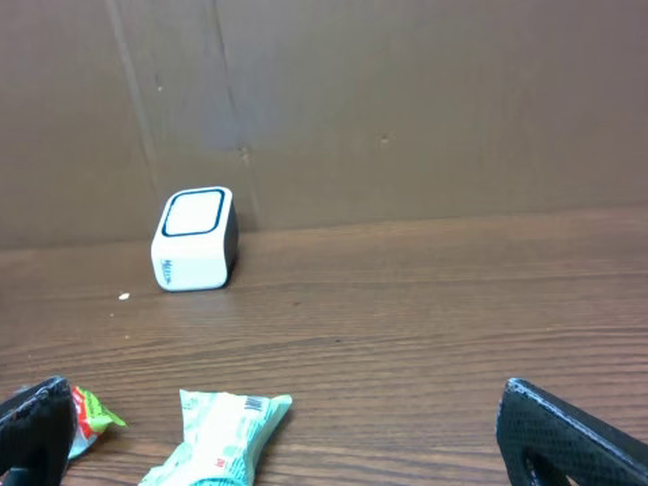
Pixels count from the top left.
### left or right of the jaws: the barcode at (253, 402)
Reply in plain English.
Measured against the claw, the barcode at (253, 402) lies left.

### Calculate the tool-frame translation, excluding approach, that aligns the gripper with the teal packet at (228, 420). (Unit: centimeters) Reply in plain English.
The alignment correction needed for the teal packet at (228, 420) in gripper coordinates is 3.7 cm to the left and 15.6 cm down.

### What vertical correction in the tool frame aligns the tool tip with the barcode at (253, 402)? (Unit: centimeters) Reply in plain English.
In gripper coordinates, the vertical correction needed to align with the barcode at (253, 402) is 15.5 cm down.

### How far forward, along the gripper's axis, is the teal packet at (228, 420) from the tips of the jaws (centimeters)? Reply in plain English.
The approach depth from the fingertips to the teal packet at (228, 420) is about 14.1 cm.

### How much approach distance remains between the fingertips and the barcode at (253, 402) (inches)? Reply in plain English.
Depth-wise, along the approach, the barcode at (253, 402) lies in front of the fingers by 6.1 in.

